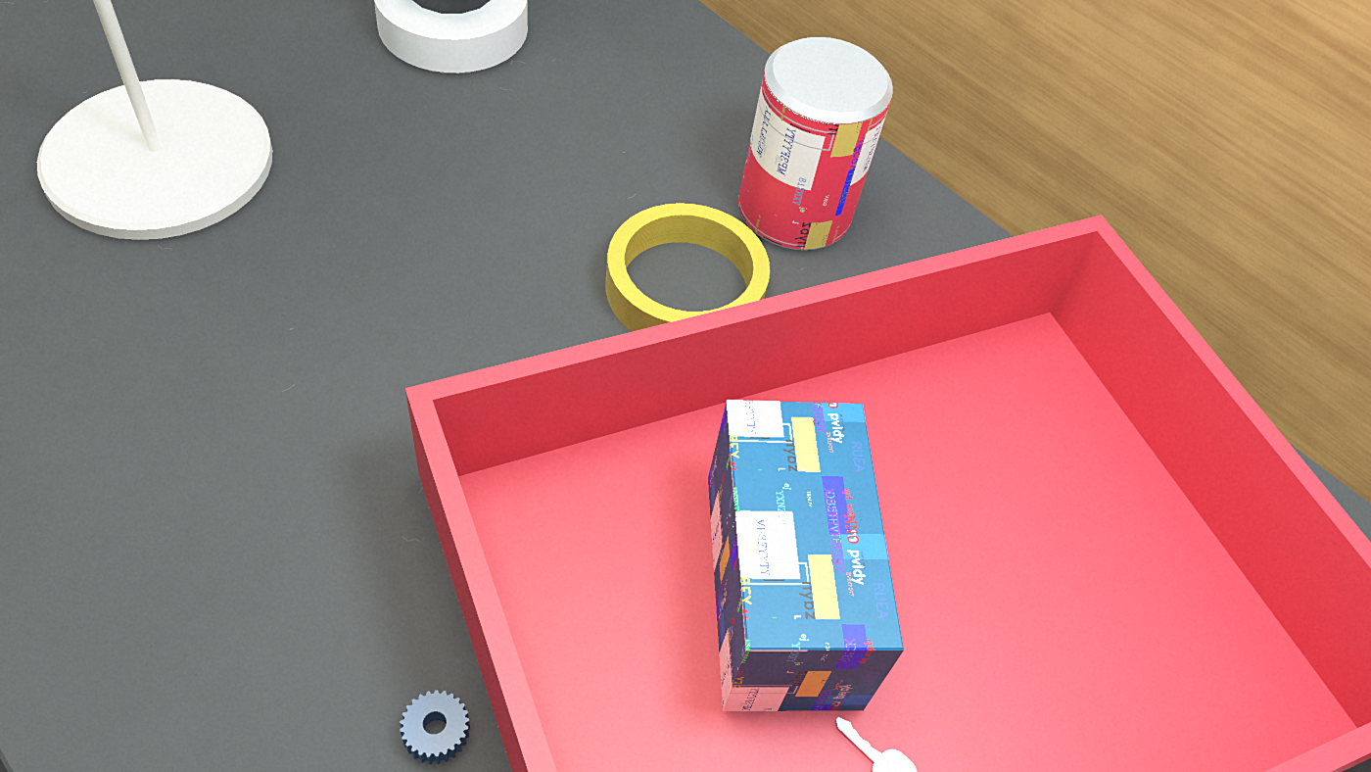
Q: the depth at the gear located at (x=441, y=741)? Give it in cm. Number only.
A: 48.5
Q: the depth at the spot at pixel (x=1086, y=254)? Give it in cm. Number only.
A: 64.2
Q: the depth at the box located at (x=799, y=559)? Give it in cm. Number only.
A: 48.3
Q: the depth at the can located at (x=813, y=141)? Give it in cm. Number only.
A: 62.3
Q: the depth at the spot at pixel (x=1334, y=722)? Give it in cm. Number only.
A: 54.5
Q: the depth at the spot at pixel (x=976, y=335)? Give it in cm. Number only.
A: 66.8
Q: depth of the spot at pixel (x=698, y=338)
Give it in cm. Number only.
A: 55.8
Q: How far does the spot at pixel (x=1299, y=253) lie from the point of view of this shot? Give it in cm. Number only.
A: 89.6
